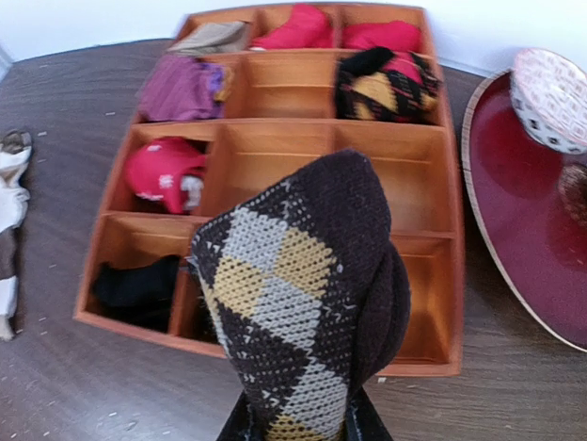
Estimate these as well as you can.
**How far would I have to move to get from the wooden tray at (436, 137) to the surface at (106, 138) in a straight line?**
Around 13.6 inches, point to point.

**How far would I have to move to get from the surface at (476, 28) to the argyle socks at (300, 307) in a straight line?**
Around 14.2 inches, point to point.

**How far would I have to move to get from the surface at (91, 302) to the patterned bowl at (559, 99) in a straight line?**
Around 17.1 inches, point to point.

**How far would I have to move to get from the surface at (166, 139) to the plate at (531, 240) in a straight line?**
Around 12.6 inches, point to point.

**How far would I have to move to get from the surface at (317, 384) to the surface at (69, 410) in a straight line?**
Around 12.1 inches, point to point.

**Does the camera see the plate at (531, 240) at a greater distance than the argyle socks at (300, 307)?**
Yes.

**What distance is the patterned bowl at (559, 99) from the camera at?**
Looks like 8.1 inches.

